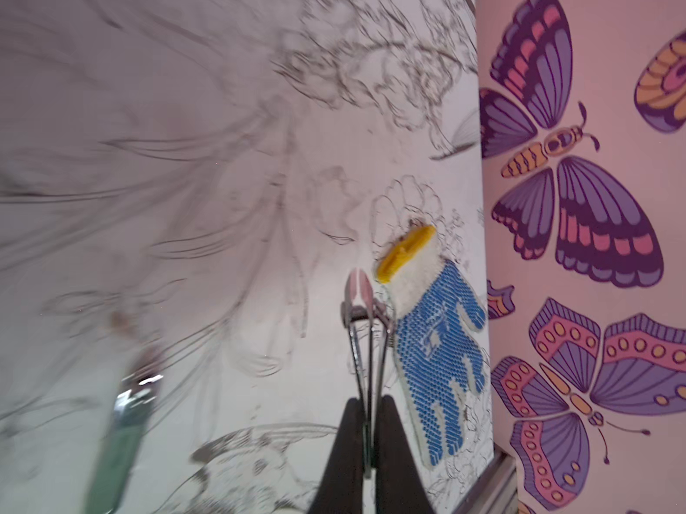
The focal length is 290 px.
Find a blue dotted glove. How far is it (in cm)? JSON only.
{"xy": [437, 357], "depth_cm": 27.7}
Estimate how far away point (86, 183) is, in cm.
11.9
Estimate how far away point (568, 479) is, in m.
0.360
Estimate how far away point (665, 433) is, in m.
0.290
